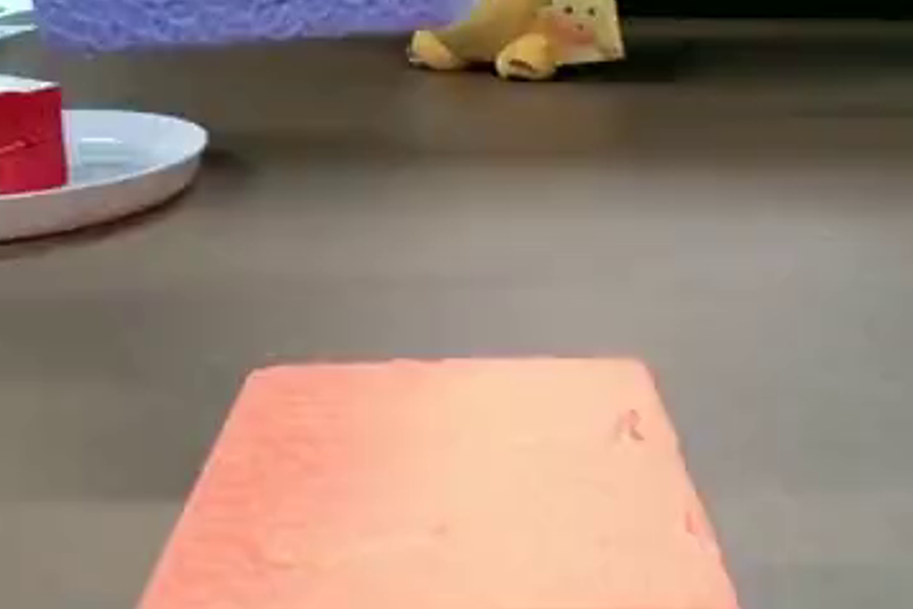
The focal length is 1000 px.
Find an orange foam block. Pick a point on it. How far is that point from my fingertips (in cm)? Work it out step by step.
Where the fingertips would meet: pixel (463, 561), depth: about 15.6 cm
Orange foam block: pixel (441, 607), depth: about 9.3 cm
Ahead = object depth - fingertip depth = 9.3 - 15.6 = -6.3 cm
Right of the fingertips: about 0.1 cm
Down from the fingertips: about -1.6 cm
Total distance = sqrt(ahead^2 + right^2 + down^2) = sqrt((-6.3)^2 + 0.1^2 + (-1.6)^2) = 6.5 cm
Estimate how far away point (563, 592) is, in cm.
9.5
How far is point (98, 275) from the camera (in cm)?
36.9
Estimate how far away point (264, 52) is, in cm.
96.0
